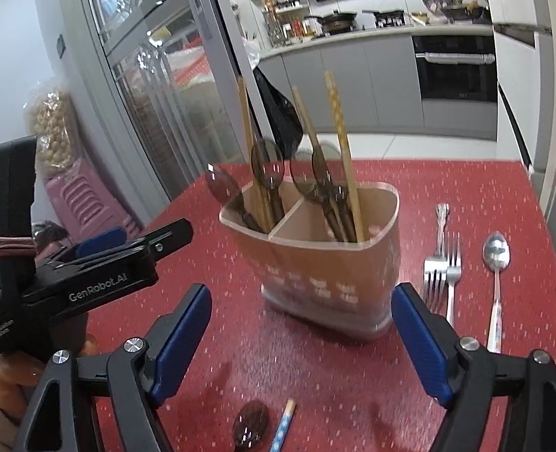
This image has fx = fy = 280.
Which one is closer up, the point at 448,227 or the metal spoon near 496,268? metal spoon near 496,268
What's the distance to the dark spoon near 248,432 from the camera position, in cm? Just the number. 19.8
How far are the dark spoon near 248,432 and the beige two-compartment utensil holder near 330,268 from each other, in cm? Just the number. 16.6
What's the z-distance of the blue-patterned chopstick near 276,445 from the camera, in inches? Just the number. 7.3
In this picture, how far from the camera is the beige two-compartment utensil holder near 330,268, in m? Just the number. 0.202
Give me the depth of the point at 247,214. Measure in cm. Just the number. 27.7
